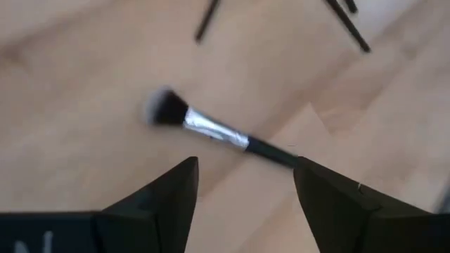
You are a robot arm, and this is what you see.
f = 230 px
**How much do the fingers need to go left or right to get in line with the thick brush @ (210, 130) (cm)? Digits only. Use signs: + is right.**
-2.1

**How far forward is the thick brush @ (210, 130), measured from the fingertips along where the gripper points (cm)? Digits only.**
5.1

